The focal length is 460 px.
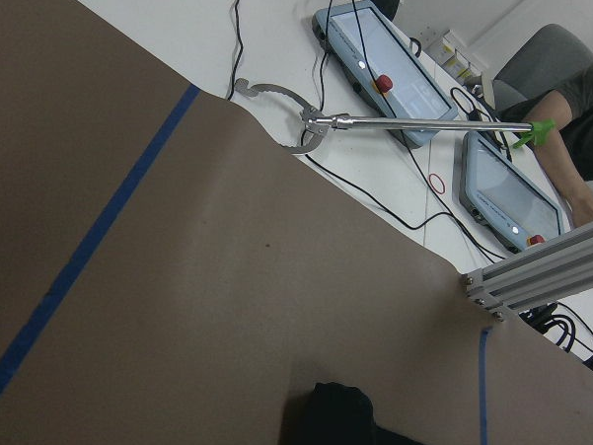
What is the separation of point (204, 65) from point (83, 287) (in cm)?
40.7

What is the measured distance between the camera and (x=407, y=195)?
0.75m

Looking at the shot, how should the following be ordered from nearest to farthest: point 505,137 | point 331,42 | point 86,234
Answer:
point 86,234, point 331,42, point 505,137

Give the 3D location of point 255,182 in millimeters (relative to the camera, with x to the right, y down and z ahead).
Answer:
(-38, -37, 417)

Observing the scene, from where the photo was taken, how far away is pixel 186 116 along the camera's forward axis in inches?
15.87

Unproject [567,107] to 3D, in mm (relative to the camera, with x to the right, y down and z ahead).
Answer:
(715, -304, 1210)

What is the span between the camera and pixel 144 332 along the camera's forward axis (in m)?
0.30

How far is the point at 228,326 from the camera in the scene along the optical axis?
33.6 cm

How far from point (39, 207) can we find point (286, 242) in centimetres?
19.4

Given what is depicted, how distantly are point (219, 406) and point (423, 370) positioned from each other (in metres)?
0.22

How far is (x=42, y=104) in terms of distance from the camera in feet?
1.08

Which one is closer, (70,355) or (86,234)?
(70,355)

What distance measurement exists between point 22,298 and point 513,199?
0.89 m

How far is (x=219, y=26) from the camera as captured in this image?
2.187 ft

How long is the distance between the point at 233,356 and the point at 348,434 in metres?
0.10

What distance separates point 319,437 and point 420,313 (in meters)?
0.19

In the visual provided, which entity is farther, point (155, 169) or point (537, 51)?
point (537, 51)

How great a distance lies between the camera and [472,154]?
89.7 cm

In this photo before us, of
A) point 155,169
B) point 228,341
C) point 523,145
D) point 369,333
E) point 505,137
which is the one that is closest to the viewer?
point 228,341

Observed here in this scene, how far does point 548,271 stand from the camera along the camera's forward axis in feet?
1.54

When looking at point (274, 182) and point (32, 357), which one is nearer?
point (32, 357)

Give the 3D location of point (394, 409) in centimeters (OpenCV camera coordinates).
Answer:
(8.4, 16.2, 39.3)

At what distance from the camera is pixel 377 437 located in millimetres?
363
